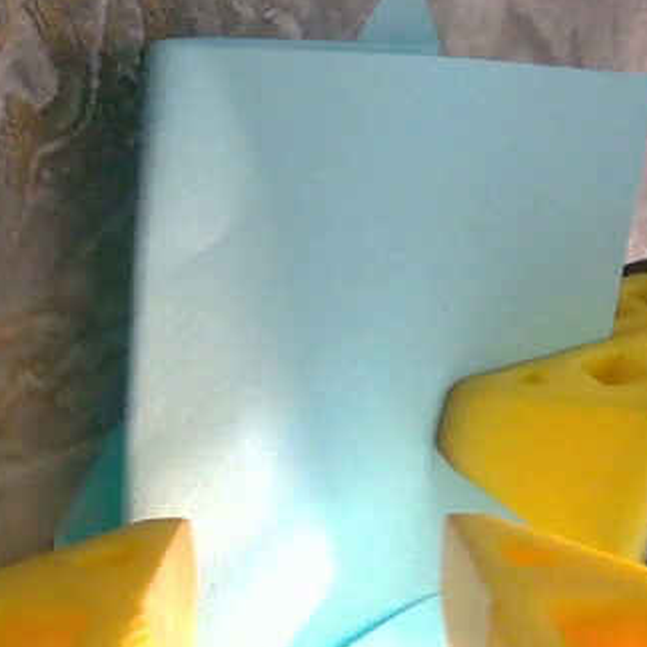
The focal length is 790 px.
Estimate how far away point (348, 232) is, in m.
0.105
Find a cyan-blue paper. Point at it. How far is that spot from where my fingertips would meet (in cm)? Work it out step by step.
Where the fingertips would meet: pixel (314, 559), depth ≈ 9.3 cm
Cyan-blue paper: pixel (380, 222), depth ≈ 10.8 cm
Ahead = object depth - fingertip depth = 10.8 - 9.3 = 1.5 cm
Right of the fingertips ≈ 0.9 cm
Down from the fingertips ≈ -4.1 cm
Distance = √(ahead² + right² + down²) = √(1.5² + 0.9² + (-4.1)²) = 4.5 cm
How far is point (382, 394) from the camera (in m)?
0.121
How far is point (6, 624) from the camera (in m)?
0.070
